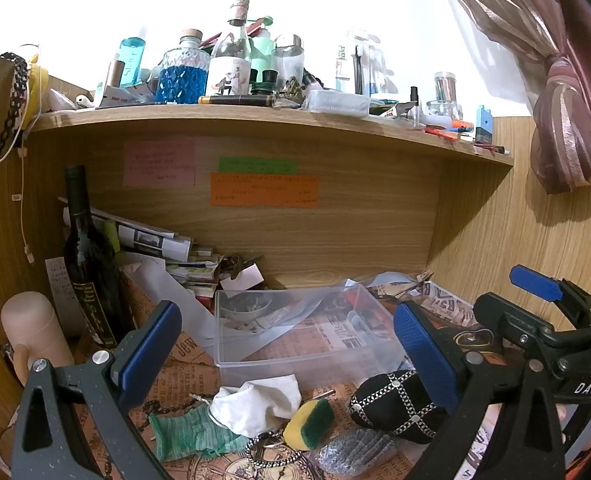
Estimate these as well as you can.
[INFO] depth of point [234, 439]: 20.5 cm
[INFO] measured depth of point [424, 158]: 52.1 cm
[INFO] d(point [268, 396], point [344, 192]): 40.2 cm
[INFO] point [268, 396] distance from lens: 22.6 cm
